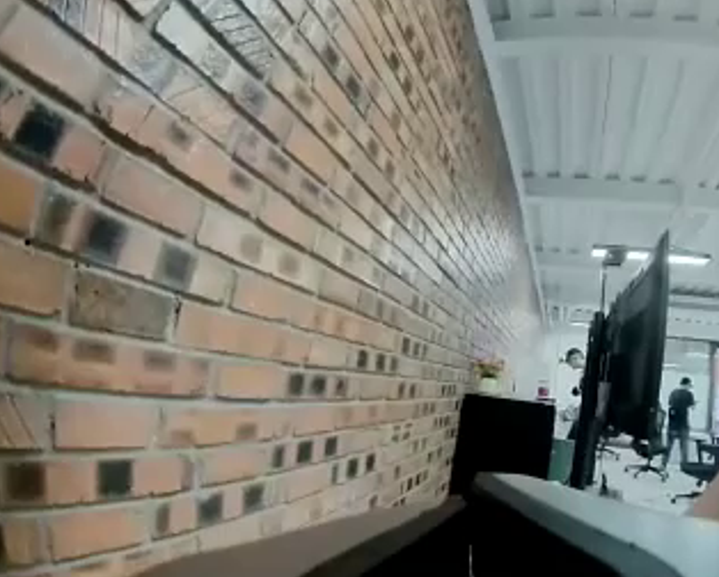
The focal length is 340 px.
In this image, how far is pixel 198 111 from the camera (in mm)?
410

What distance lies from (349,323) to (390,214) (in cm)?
28.1

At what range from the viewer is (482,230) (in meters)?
1.50

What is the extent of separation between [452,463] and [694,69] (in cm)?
249.5

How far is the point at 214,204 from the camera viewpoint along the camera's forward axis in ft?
1.47

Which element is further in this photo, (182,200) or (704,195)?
(704,195)

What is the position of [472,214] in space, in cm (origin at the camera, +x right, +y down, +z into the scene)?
(45.4, -31.6, 136.4)

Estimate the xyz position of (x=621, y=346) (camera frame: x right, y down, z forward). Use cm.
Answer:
(109.4, 24.6, 116.5)

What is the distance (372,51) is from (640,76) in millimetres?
1849

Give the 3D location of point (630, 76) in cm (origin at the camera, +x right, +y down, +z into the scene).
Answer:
(145.5, -130.1, 142.3)

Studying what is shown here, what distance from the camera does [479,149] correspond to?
4.520ft

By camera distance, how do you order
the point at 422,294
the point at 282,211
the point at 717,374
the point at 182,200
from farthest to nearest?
the point at 717,374, the point at 422,294, the point at 282,211, the point at 182,200

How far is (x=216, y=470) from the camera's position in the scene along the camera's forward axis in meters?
0.46

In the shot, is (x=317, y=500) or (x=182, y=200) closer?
(x=182, y=200)

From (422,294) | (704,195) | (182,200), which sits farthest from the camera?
(704,195)

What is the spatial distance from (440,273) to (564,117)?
1808 mm

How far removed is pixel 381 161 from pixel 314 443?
59.3cm

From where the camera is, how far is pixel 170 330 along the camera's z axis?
41.0 centimetres

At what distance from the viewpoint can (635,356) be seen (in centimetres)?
97.0

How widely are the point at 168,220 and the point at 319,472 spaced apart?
1.670 ft

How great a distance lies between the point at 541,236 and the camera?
364.0 cm

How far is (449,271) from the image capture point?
46.53 inches

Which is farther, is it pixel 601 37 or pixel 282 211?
pixel 601 37
